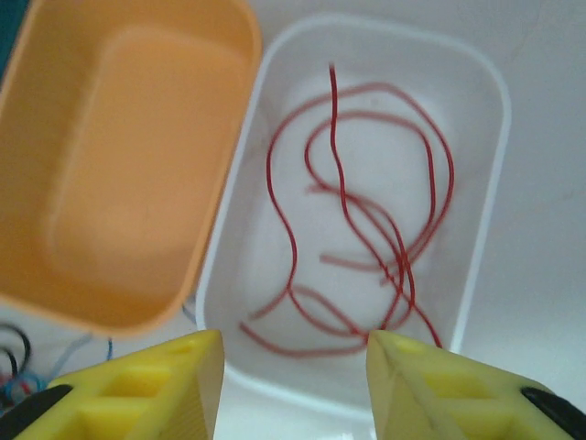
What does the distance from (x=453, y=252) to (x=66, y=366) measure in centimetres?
31.2

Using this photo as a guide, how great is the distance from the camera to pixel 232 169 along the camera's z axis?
0.23m

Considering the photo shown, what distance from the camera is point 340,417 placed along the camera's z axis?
27.5 cm

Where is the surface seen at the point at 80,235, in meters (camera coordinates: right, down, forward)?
(-0.172, 0.012, 0.292)

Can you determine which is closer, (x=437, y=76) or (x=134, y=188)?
(x=437, y=76)

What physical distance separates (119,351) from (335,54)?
0.932ft

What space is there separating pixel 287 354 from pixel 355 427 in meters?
0.08

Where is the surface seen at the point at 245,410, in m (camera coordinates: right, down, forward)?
(-0.035, 0.148, 0.279)

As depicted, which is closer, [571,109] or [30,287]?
[30,287]

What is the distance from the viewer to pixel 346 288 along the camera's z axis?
0.913ft

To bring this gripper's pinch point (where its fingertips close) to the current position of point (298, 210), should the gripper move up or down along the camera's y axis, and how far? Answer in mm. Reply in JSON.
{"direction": "up", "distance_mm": 41}

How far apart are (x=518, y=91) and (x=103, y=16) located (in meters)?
0.34

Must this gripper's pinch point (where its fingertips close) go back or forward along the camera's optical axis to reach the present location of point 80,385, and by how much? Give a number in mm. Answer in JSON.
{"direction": "back", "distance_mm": 29}

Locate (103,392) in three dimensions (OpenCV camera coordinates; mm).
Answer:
(-34, 31, 64)

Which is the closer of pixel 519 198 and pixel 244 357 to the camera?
pixel 244 357

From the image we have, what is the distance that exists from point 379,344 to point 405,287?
20.5cm

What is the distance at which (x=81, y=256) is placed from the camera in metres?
0.29

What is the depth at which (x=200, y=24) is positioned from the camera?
275 millimetres

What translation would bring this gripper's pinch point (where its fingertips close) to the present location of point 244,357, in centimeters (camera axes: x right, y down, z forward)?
(-3.3, 5.9, 14.8)

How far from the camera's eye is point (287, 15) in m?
0.30

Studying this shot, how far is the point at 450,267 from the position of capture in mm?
243

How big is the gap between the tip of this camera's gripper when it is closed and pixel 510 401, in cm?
4.9

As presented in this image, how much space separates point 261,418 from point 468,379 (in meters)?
0.25

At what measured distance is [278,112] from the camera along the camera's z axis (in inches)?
11.11

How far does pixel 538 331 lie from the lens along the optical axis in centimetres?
27.2
